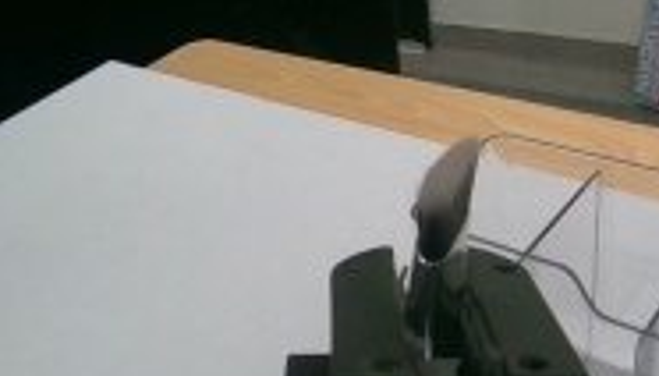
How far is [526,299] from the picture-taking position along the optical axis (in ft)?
0.298

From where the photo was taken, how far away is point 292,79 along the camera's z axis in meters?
0.663

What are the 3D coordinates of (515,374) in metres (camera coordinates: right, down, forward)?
(0.018, 0.018, 0.073)

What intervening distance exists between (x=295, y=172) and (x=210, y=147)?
0.078 metres

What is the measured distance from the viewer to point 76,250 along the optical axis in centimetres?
47.2

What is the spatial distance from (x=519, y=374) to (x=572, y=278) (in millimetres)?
166

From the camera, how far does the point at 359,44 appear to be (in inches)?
64.80

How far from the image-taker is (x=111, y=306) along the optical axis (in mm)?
420

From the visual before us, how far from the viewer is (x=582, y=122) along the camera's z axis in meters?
0.533

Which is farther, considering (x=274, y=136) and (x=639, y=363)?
(x=274, y=136)

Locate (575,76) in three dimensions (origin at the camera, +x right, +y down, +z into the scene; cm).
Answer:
(60.6, -26.9, 191.6)

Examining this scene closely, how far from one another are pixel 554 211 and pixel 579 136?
0.238 metres

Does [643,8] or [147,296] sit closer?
[147,296]

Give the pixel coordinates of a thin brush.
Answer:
[441,218]

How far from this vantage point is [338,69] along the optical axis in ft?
2.184

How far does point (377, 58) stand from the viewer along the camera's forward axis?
1.643 meters

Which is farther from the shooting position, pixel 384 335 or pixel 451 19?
pixel 451 19

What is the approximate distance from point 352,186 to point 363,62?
121.3 centimetres
